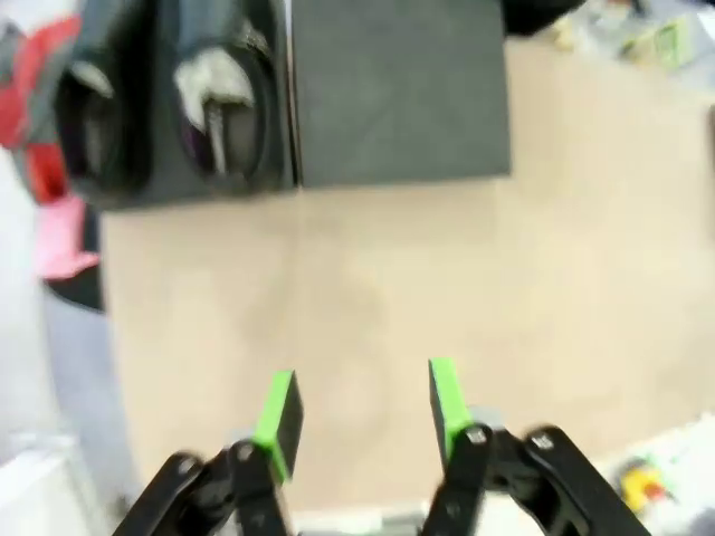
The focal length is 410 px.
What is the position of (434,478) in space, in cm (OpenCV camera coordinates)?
(9.3, 25.2, 45.4)

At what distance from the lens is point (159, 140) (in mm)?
345

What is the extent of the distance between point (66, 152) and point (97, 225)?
2.253 ft

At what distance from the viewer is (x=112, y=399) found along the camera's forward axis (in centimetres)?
126.2

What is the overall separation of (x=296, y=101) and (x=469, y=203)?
0.734 feet

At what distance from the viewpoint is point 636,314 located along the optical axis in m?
0.473

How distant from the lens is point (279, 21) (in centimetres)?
32.5

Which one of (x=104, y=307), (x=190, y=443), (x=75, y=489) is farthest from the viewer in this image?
(x=75, y=489)

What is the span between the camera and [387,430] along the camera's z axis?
1.465 ft

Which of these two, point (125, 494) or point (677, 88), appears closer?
point (677, 88)

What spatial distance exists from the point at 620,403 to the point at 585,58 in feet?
1.630

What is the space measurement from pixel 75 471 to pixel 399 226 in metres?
1.683

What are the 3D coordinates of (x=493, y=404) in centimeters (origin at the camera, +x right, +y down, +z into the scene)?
(16.2, 15.7, 45.6)

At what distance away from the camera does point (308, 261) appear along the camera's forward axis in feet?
1.427

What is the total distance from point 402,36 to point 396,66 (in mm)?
33

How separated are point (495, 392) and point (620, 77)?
49.2 centimetres

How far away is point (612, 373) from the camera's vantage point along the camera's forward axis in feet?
1.547

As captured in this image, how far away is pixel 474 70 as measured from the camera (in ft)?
1.173

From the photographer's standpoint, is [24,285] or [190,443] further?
[24,285]

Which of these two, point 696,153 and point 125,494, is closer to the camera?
point 696,153

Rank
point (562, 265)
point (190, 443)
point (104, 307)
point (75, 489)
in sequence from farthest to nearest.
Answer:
point (75, 489)
point (104, 307)
point (562, 265)
point (190, 443)

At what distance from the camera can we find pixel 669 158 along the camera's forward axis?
47.6cm

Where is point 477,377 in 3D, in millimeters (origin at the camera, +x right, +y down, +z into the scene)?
(139, 121, 454)
